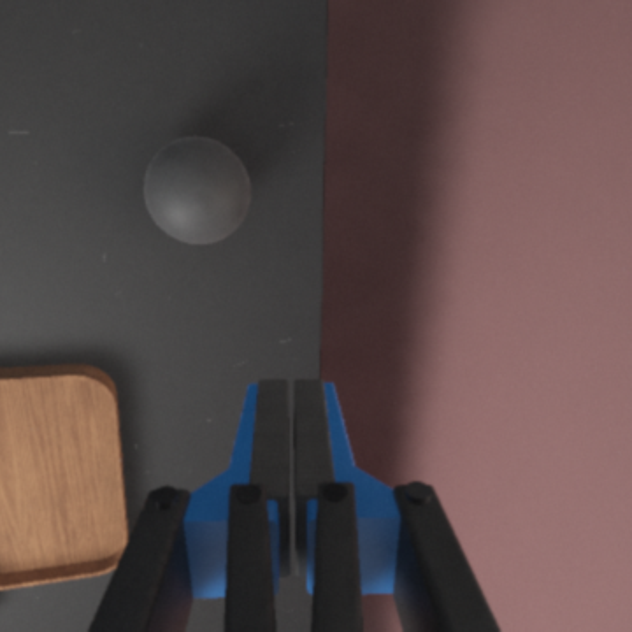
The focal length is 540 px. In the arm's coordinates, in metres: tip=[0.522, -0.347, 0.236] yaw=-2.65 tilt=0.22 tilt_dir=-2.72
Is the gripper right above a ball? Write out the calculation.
Ball: pixel (197, 190)
Spot straight below the gripper: (211, 210)
Error right in the picture ≈ -0.007 m
Error up in the picture ≈ 0.012 m
Picture right, in the arm's axes = (cos(yaw), sin(yaw)) = (cos(-2.65), sin(-2.65)) = (-0.882, -0.472)
Picture up, in the arm's axes = (-sin(yaw), cos(yaw)) = (0.472, -0.882)
Move = error right × picture right + error up × picture up = -0.007 × (-0.882, -0.472) + 0.012 × (0.472, -0.882) = (0.012, -0.007) m
New position = tip + move = (0.522, -0.347) + (0.012, -0.007) = (0.534, -0.354) m
Length of the move = √(0.012² + (-0.007)²) = 0.014 m
Lined up (within 0.02 m)? 0.014 < 0.02, so yes
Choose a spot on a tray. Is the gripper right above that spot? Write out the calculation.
Tray: pixel (27, 473)
Spot straight below the gripper: (211, 210)
Error right in the picture ≈ -0.158 m
Error up in the picture ≈ -0.223 m
Picture right, in the arm's axes = (cos(yaw), sin(yaw)) = (cos(-2.65), sin(-2.65)) = (-0.882, -0.472)
Picture up, in the arm's axes = (-sin(yaw), cos(yaw)) = (0.472, -0.882)
Move = error right × picture right + error up × picture up = -0.158 × (-0.882, -0.472) + (-0.223) × (0.472, -0.882) = (0.034, 0.271) m
New position = tip + move = (0.522, -0.347) + (0.034, 0.271) = (0.556, -0.076) m
Length of the move = √(0.034² + 0.271²) = 0.273 m
Lined up (within 0.02 m)? 0.273 ≥ 0.02, so no
